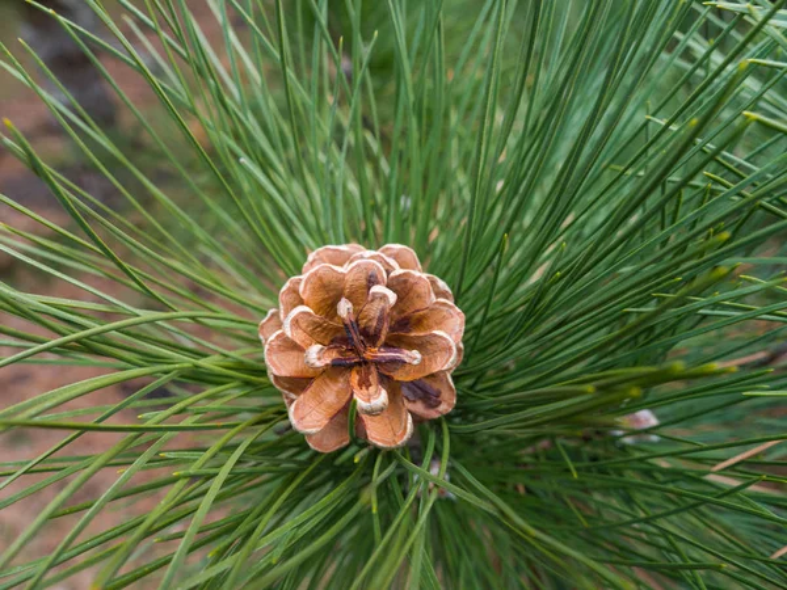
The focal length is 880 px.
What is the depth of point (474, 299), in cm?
25.9
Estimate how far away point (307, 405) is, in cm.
22.1
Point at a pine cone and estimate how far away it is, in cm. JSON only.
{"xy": [362, 346], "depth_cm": 22.2}
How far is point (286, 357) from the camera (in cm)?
22.3
